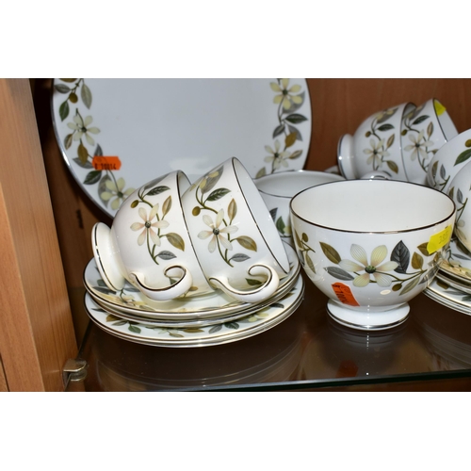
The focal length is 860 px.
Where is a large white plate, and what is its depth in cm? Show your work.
Pixel: (176, 129)
Edges: (56, 135), (310, 120)
Span in the image = √((310 − 56)² + (135 − 120)²) = 254 px
Physical span ≈ 21.3 cm
Depth = focal length × physical span ÷ span in the image = 860 × 21.3 ÷ 254 = 72.1 cm
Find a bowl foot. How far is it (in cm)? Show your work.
Pixel: (367, 316)
Edges: (329, 315), (406, 318)
Span in the image = √((406 − 329)² + (318 − 315)²) = 77 px
Physical span ≈ 5.5 cm
Depth = focal length × physical span ÷ span in the image = 860 × 5.5 ÷ 77 = 61.4 cm
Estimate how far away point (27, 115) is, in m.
0.553
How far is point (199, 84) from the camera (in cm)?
71.2
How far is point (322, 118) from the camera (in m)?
0.765
